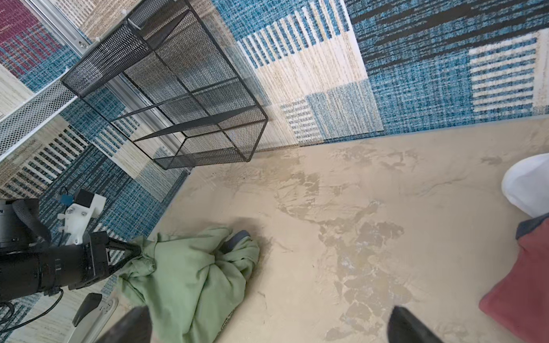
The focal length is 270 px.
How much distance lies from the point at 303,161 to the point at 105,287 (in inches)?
24.40

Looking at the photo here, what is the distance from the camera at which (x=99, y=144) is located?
2.340 feet

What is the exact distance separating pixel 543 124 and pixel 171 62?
669mm

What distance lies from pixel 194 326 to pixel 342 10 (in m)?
0.49

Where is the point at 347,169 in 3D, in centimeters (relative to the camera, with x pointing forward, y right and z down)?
(50.3, 13.6, -0.3)

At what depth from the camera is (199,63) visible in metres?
0.58

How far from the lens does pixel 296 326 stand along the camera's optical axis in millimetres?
364

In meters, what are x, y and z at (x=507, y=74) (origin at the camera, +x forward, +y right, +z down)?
(0.385, 0.330, -0.129)

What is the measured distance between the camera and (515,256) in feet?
0.96

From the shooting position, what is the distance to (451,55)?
0.40m

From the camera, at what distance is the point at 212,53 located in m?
0.54

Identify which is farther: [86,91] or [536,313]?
[86,91]

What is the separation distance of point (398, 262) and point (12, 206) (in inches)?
19.88

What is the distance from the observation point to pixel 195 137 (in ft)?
2.52

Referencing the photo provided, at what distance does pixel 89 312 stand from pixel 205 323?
355mm

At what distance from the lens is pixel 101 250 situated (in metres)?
0.41

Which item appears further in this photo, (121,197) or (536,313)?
(121,197)

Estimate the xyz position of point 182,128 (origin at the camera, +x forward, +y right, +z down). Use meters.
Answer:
(0.706, -0.246, -0.106)

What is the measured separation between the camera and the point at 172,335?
394 mm

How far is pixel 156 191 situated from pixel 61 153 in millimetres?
264

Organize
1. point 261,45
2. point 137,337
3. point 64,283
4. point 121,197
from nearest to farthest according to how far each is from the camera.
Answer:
point 137,337 < point 64,283 < point 261,45 < point 121,197

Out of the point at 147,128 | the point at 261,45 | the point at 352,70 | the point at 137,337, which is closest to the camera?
the point at 137,337

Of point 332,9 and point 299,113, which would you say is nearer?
point 332,9
